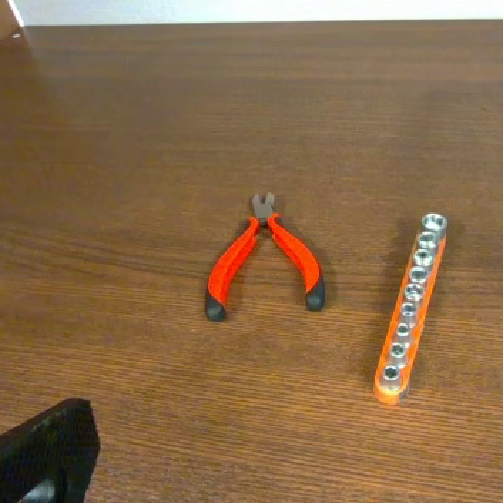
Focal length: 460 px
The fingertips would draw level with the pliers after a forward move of two hundred twenty-nine millimetres.
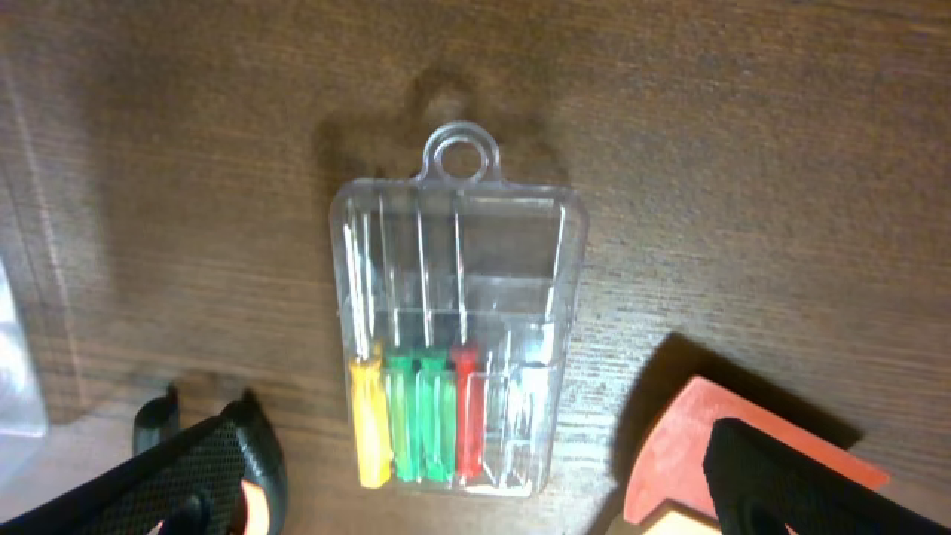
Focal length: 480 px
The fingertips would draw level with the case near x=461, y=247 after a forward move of seventy-two millimetres.
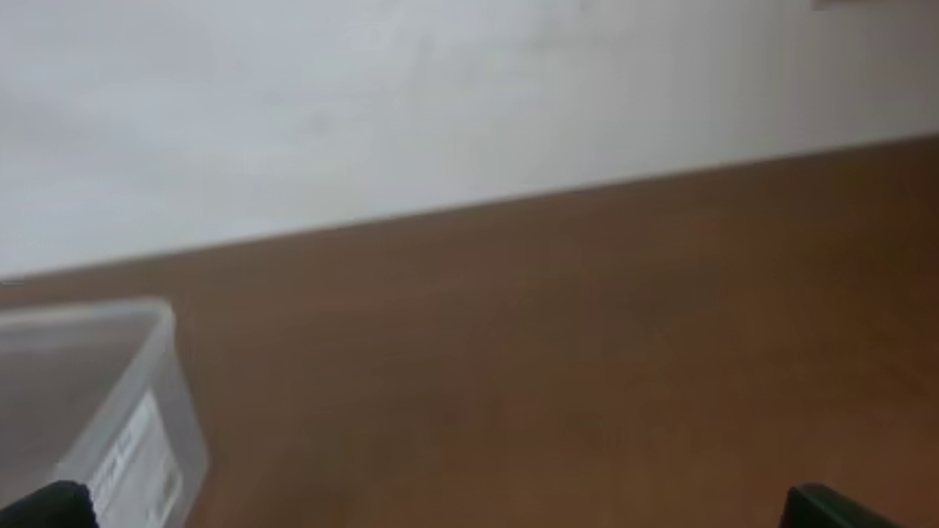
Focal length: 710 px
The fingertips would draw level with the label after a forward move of one hundred sixty-three millimetres.
